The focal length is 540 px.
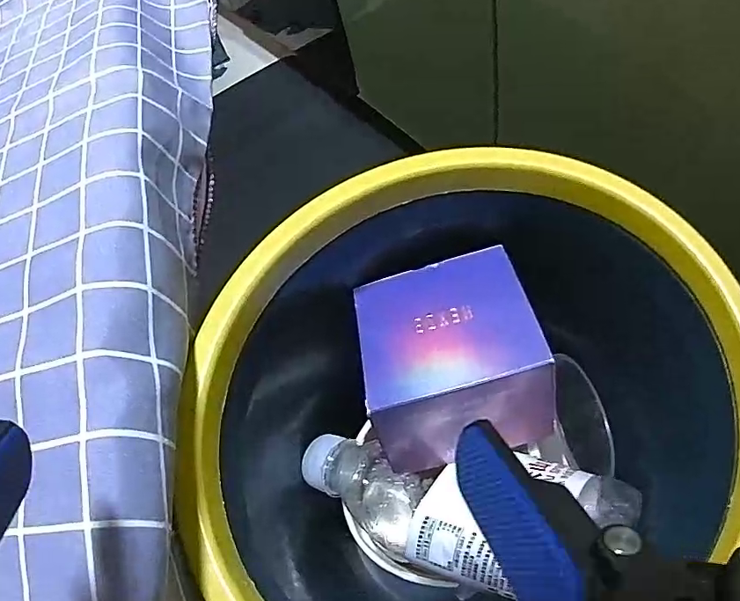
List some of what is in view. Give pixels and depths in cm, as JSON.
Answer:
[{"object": "purple box", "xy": [447, 359], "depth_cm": 22.3}, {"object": "plastic bottle", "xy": [372, 487], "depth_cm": 26.2}]

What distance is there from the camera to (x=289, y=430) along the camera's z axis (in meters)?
0.27

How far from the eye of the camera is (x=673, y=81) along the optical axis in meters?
0.44

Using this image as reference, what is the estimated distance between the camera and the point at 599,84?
53.5 centimetres

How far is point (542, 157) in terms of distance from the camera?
23.0 centimetres

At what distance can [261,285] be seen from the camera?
219 mm

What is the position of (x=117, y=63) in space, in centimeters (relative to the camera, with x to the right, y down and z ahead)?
(-12.7, -12.6, 24.1)

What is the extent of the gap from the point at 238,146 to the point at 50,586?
120.8 cm

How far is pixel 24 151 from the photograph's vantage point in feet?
0.71

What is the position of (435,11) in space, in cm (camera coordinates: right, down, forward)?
(11.4, -41.0, 70.3)

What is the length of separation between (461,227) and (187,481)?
16.5cm

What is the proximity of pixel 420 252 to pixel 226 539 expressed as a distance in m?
0.16

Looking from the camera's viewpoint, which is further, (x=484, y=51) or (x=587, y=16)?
(x=484, y=51)

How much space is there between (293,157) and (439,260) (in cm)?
97.5

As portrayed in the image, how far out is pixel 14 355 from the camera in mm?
159

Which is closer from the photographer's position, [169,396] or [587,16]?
[169,396]

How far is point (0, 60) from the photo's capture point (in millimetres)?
280

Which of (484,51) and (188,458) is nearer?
(188,458)
